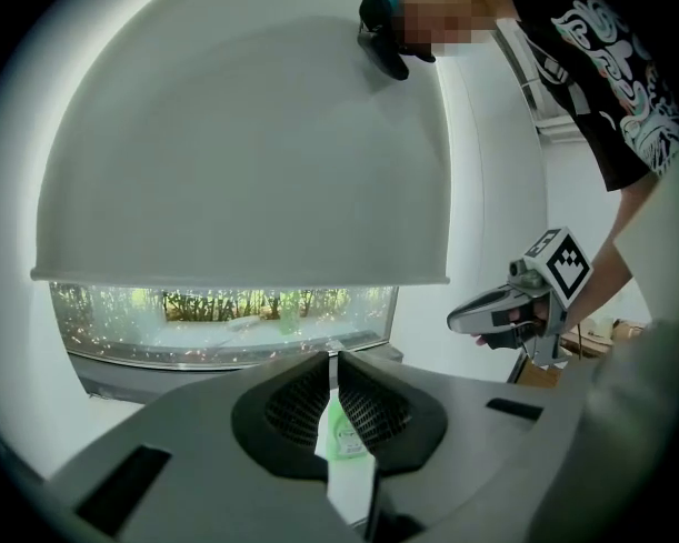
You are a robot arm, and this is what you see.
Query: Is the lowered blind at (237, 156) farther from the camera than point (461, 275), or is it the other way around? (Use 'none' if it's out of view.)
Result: Point (461, 275).
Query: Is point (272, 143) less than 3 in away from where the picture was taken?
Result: No.
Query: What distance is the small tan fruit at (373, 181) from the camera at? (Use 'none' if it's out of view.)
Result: none
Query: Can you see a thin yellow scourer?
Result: No.
